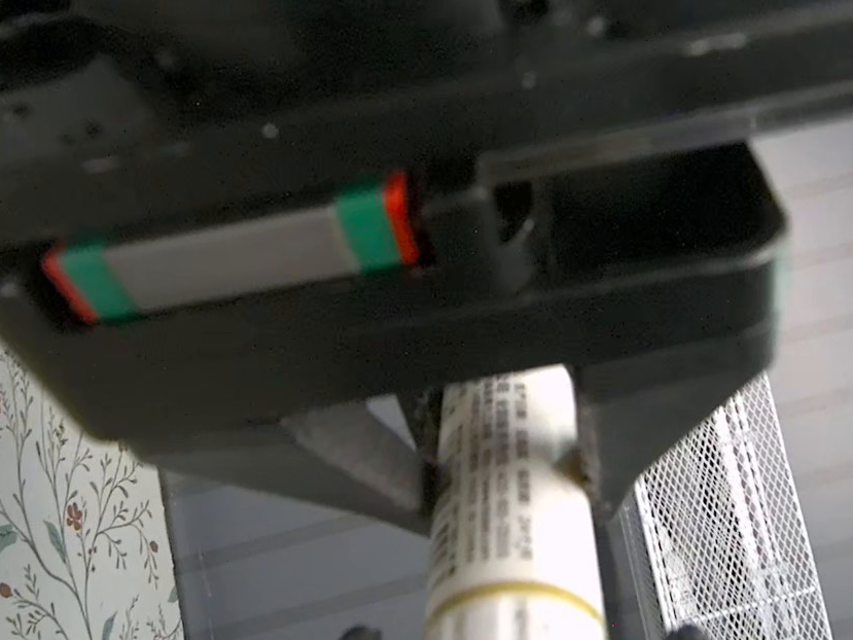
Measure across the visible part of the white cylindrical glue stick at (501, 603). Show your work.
Actual size ≈ 2.4 cm
Edges: (427, 612), (600, 593)
Size in pixels = √((600 - 427)² + (612 - 593)²) = 174 px
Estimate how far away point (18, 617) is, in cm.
36.8
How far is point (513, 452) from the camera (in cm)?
10.7
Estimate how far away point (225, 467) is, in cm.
7.8
